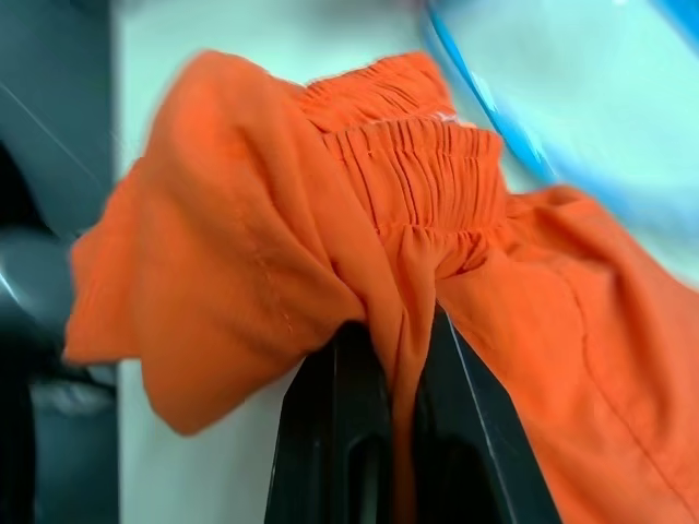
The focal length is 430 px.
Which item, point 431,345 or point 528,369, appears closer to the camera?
point 431,345

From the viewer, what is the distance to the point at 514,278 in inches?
4.37

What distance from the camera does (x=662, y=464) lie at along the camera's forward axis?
99 millimetres

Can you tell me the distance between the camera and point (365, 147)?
89 millimetres

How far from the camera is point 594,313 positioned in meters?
0.120

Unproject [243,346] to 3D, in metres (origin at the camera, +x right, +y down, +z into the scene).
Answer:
(-0.016, 0.014, 0.069)

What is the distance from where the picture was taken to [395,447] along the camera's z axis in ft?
0.208

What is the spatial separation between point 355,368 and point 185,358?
2.8 centimetres

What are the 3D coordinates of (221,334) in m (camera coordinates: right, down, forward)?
(-0.019, 0.012, 0.068)

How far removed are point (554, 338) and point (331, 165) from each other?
0.244 feet

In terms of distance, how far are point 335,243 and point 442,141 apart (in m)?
0.049

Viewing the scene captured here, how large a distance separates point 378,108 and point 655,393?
102 mm

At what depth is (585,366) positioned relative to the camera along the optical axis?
11.1 cm

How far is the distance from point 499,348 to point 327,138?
61 mm

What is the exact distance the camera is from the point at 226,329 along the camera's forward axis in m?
0.068

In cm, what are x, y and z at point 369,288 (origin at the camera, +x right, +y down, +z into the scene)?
(0.4, 0.4, 6.7)

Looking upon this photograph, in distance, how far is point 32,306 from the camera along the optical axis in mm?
293

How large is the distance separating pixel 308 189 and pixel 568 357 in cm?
8.2

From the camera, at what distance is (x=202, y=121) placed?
7.3 centimetres

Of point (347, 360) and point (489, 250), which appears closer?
point (347, 360)

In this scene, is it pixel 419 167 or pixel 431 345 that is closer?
pixel 431 345
